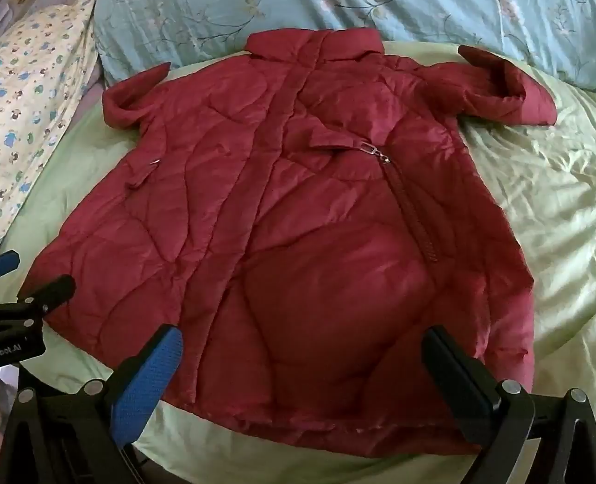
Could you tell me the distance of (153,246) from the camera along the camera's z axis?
9.54 inches

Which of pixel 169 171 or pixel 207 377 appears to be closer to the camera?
pixel 207 377

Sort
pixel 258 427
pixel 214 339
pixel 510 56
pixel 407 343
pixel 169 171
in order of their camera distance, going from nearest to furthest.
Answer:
pixel 407 343
pixel 258 427
pixel 214 339
pixel 169 171
pixel 510 56

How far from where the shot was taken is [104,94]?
0.386 m

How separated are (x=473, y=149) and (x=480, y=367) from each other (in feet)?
0.870

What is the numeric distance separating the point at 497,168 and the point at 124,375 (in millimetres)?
321

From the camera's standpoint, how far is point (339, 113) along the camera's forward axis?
0.293 m

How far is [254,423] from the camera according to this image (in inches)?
6.11

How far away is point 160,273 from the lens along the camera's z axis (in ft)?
0.752

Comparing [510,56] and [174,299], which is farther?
[510,56]

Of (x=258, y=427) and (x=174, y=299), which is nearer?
(x=258, y=427)

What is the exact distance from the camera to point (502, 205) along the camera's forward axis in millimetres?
202

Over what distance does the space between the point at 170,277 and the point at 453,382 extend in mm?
221

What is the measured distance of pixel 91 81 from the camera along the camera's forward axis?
22.14 inches

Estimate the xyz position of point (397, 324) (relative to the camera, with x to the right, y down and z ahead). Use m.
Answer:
(0.055, 0.046, 0.148)

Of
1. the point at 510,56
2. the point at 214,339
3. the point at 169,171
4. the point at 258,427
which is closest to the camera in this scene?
the point at 258,427

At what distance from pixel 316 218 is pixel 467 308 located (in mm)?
142

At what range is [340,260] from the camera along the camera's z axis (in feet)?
0.613

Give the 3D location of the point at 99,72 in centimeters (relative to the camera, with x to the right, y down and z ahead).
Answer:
(-58.4, -49.9, 57.5)

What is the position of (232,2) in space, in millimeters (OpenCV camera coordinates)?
(-135, -493, 424)

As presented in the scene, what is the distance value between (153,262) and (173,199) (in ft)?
0.230

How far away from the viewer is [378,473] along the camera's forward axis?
0.399 feet

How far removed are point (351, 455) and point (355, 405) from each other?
4.8 centimetres
